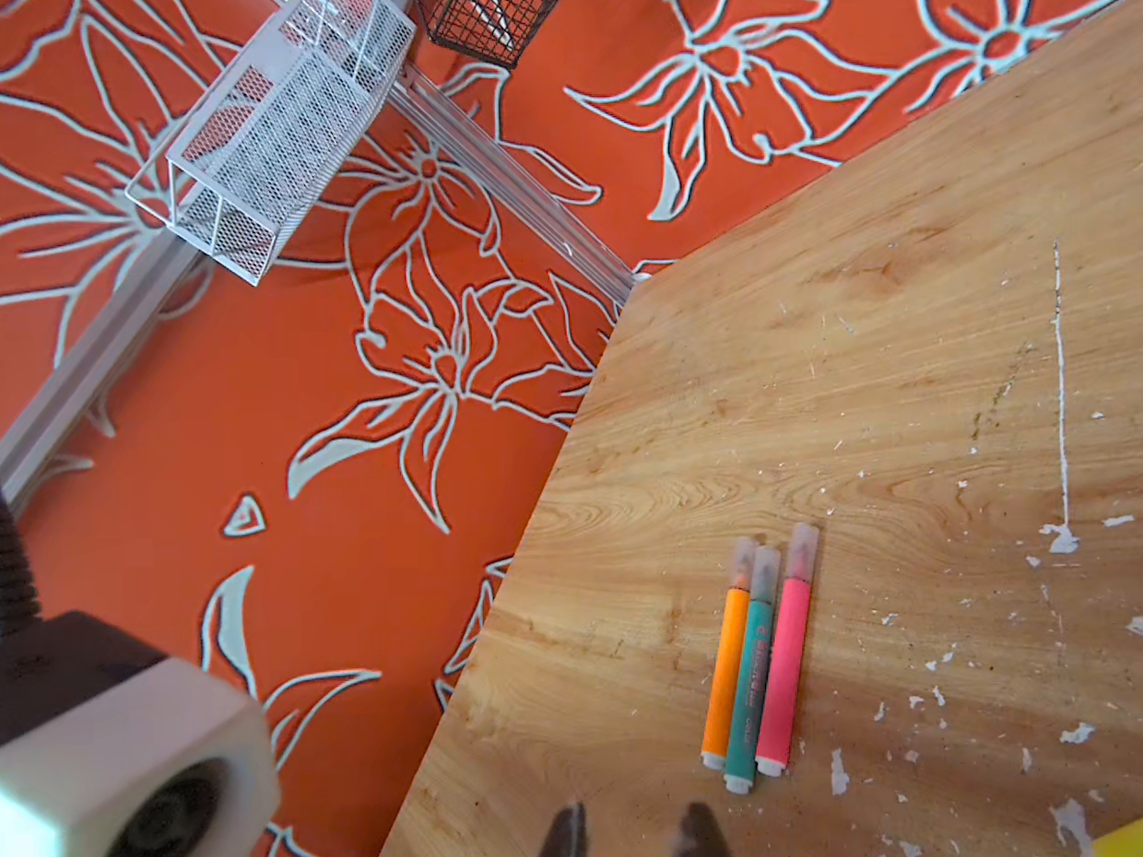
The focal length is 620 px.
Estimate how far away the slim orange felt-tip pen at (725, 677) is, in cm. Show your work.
Real span: about 13.4 cm
Endpoints: (711, 769), (748, 537)
Apparent span = sqrt((748 - 711)^2 + (769 - 537)^2) = 235 px
Depth = focal length * real span / apparent span = 620 * 13.4 / 235 = 35.4 cm
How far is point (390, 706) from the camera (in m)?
0.678
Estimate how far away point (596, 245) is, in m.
0.842
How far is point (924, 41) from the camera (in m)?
0.493
